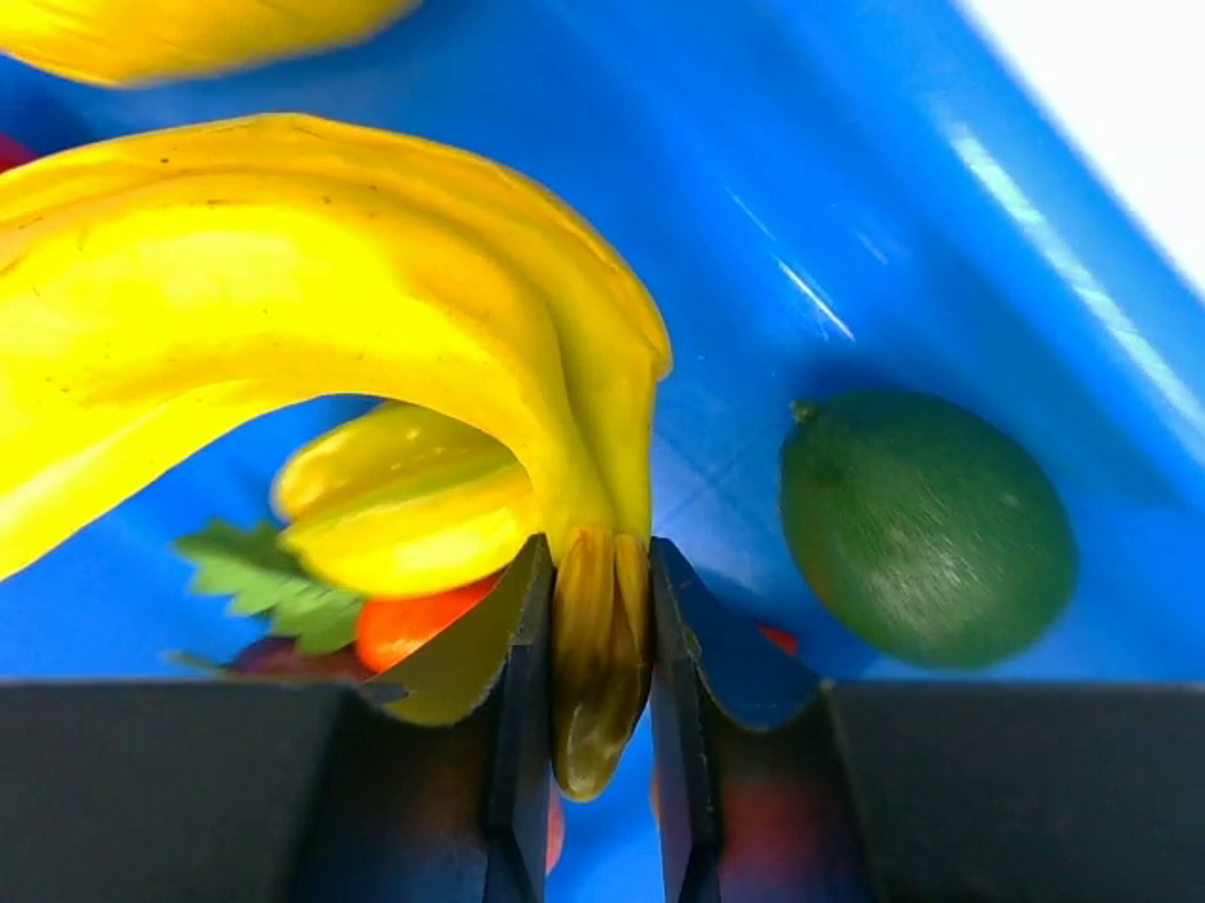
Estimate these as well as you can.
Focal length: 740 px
1. Can you estimate how wide the round green fruit at (927, 527) actually is?
about 71 millimetres
2. What is the depth value of the round green fruit at (927, 527)?
about 180 millimetres
3. How far is the curved yellow toy banana at (283, 283) from me, looking through this camera?
about 122 millimetres
